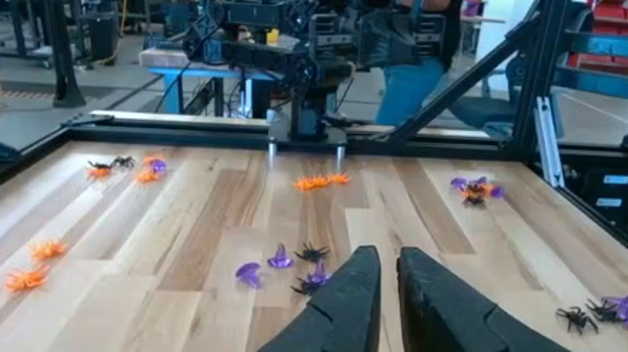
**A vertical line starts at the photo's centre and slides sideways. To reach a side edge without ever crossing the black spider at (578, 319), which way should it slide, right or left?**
Left

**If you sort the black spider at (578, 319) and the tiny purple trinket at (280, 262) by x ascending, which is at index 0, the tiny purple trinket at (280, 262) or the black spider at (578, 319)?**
The tiny purple trinket

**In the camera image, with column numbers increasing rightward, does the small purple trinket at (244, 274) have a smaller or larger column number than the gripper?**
Smaller

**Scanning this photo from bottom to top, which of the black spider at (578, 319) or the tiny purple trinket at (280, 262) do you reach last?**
The tiny purple trinket

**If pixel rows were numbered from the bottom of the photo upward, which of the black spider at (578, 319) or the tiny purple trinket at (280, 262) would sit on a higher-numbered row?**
The tiny purple trinket

